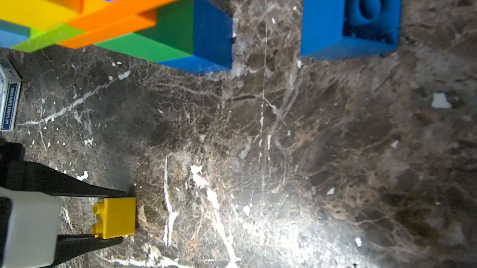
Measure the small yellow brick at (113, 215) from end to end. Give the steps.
Actual size ≈ 3.2 cm
Edges: (113, 198), (114, 237)
Apparent size = √((114 - 113)² + (237 - 198)²) = 39 px
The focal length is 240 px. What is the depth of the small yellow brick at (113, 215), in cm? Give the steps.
Distance = focal length × actual size / apparent size = 240 × 3.2 / 39 = 19.7 cm
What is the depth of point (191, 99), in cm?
18.7
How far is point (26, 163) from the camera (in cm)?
17.3
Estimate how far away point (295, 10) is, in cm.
14.0
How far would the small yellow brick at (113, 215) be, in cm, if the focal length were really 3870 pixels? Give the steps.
Distance = focal length × actual size / apparent size = 3870 × 3.2 / 39 = 317.5 cm
